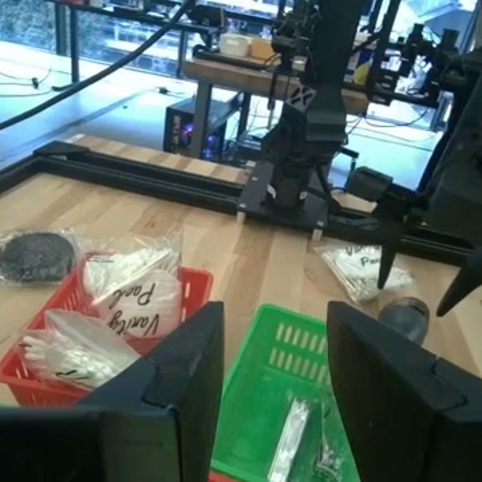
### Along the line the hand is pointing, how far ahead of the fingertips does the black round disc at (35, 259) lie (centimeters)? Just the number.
31.0

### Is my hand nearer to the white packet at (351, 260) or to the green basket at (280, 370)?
green basket

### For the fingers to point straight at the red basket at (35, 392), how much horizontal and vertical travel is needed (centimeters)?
left 13.3, then down 11.4

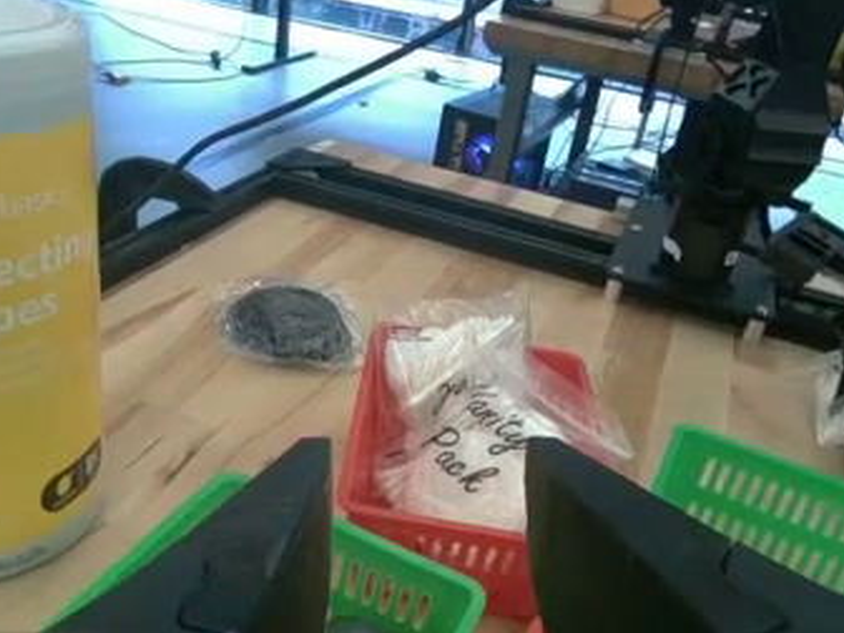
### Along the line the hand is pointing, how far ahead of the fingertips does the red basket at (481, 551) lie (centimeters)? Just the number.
18.0

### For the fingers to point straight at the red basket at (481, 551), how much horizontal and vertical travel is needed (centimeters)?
right 3.5, then down 13.8

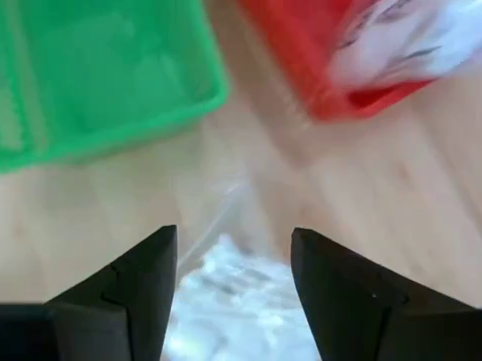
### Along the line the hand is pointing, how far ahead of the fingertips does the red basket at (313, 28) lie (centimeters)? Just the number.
13.3

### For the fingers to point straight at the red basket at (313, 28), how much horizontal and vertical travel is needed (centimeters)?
right 6.0, then up 7.5

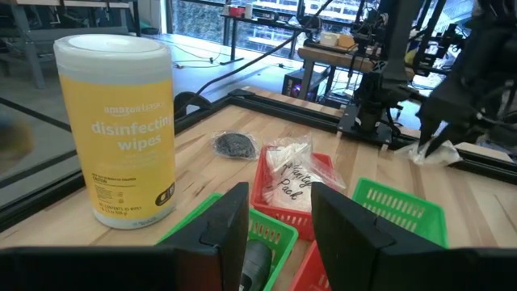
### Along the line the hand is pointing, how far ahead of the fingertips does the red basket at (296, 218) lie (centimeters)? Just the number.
17.9

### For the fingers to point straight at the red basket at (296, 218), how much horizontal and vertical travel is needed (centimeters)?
right 3.5, then down 13.8

